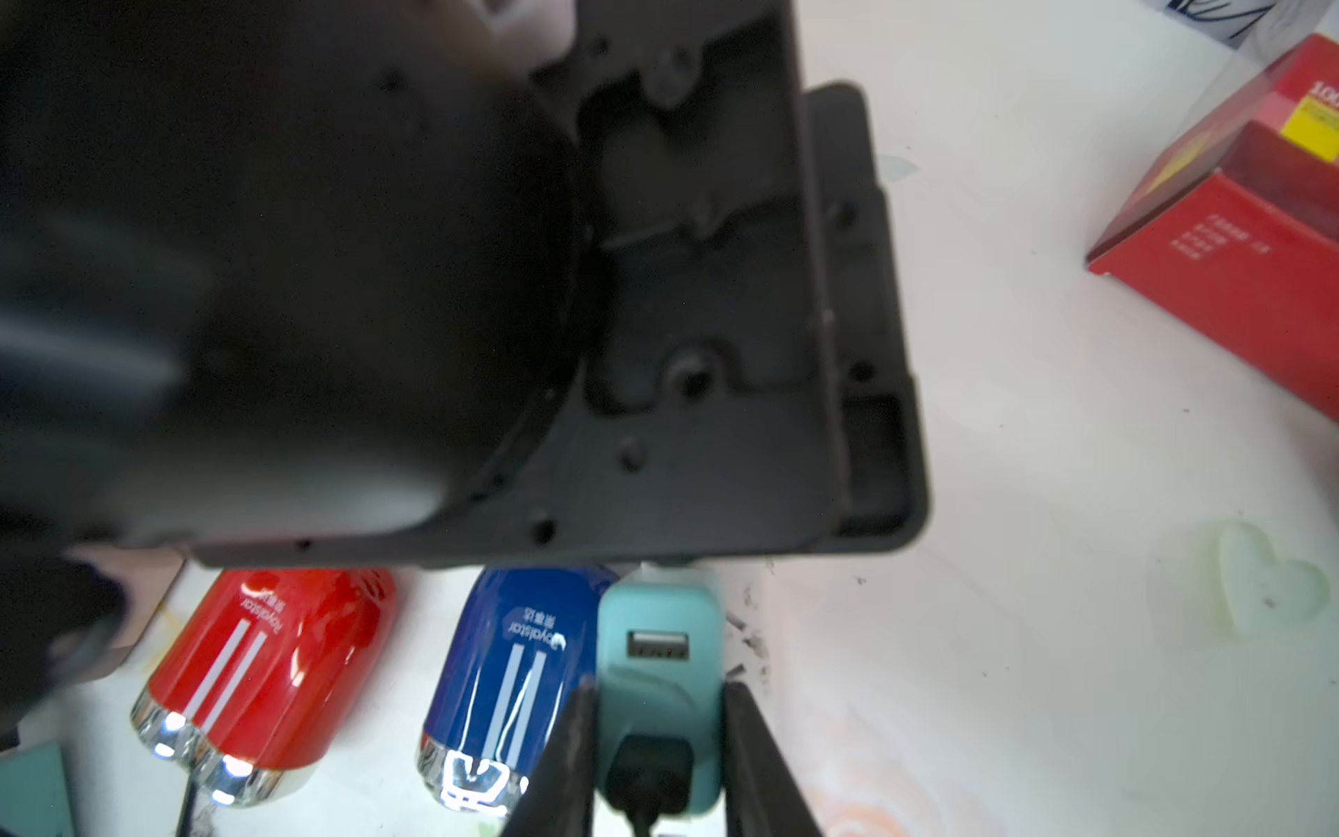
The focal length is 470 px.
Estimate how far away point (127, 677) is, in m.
0.173
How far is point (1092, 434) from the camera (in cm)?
16.5
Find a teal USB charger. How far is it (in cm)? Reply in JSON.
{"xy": [662, 614], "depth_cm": 8.8}
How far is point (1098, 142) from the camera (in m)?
0.186
